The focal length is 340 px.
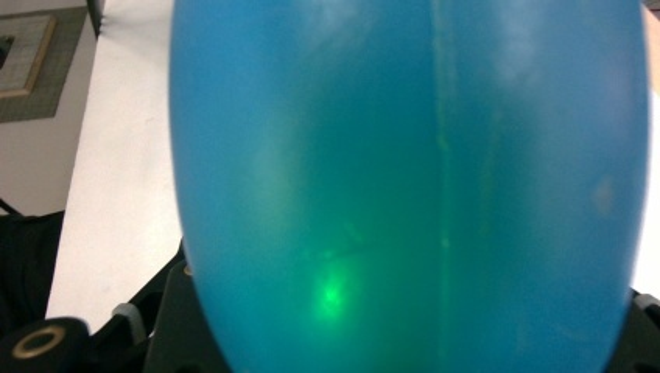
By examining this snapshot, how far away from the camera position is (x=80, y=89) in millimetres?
1308

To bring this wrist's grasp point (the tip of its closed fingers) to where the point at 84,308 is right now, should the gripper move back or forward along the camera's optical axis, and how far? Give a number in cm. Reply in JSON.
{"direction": "forward", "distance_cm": 11.4}

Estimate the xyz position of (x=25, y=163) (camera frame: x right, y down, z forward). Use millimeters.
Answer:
(-1047, -81, 1159)

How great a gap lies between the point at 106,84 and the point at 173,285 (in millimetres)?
333

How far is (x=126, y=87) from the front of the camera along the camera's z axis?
0.322 m

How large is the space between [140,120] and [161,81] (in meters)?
0.048

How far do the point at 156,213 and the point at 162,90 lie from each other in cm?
12.9

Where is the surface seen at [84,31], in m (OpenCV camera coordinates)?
(-1.070, -0.684, 1.471)

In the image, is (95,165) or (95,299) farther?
(95,165)

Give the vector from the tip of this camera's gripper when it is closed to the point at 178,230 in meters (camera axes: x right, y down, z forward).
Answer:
(-0.122, 0.024, 0.140)

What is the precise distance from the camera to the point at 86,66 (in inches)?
53.80

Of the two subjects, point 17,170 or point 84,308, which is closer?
point 84,308

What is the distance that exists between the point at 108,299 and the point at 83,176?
111mm

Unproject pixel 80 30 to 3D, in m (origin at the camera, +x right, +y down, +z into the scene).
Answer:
(-1.093, -0.692, 1.475)

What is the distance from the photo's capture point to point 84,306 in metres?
0.227

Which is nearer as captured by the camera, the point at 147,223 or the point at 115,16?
the point at 147,223

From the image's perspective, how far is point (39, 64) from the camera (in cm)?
138.1

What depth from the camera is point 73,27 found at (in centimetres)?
148.7

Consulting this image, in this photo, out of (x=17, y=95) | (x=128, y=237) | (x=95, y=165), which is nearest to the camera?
(x=128, y=237)

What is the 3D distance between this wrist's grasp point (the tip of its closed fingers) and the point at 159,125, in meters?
0.254

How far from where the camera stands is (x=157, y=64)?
0.336 meters

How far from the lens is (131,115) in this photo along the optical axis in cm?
30.6

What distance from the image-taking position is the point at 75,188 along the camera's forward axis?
272 millimetres

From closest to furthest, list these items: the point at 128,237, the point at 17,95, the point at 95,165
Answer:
the point at 128,237, the point at 95,165, the point at 17,95

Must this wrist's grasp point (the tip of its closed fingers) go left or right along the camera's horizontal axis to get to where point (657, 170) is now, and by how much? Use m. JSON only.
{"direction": "right", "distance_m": 0.246}

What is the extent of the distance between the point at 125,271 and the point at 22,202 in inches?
47.04

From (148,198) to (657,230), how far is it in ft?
1.232
